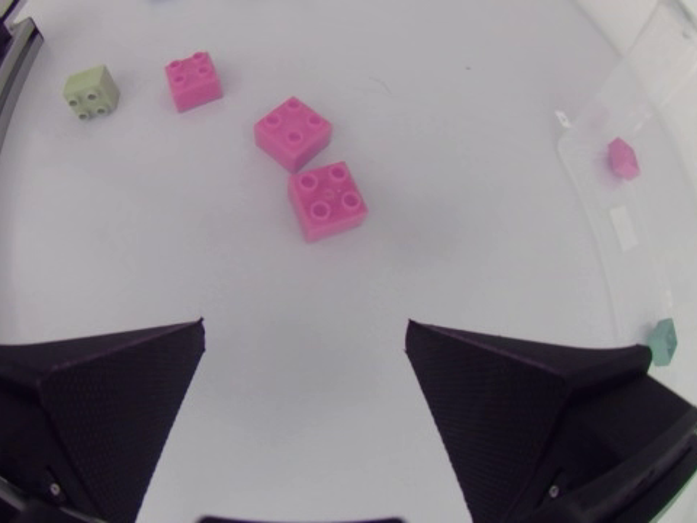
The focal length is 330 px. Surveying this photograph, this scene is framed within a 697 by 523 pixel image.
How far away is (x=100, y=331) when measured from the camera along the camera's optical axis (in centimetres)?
13.8

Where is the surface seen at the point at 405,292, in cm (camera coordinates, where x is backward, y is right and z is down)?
(-17.6, 3.1, 1.7)

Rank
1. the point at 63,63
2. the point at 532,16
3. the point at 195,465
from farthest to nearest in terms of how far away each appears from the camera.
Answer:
the point at 532,16 → the point at 63,63 → the point at 195,465

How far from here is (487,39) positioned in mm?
258

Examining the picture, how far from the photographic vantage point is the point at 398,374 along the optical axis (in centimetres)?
16.5

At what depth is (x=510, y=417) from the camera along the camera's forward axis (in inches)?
2.18

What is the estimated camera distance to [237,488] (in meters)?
0.134

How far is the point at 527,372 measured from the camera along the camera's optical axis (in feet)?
0.172

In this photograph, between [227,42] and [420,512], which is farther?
[227,42]

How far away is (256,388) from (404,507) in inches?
4.32

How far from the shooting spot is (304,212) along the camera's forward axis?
15.7 cm

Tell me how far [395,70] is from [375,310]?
17.6cm

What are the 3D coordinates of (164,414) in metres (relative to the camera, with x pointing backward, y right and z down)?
(-0.072, -0.048, 0.042)

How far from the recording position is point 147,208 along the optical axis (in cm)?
16.0

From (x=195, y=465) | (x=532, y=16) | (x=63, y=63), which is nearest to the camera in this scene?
(x=195, y=465)

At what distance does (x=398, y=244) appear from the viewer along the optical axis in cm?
18.2

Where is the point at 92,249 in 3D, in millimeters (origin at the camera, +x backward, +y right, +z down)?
(-147, -145, -5)

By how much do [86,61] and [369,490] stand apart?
0.375 metres

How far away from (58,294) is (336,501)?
0.195 m

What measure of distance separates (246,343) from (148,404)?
9.1 cm

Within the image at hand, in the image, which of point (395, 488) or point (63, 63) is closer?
point (395, 488)

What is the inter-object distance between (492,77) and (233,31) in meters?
0.224

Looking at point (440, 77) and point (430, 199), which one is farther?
point (440, 77)
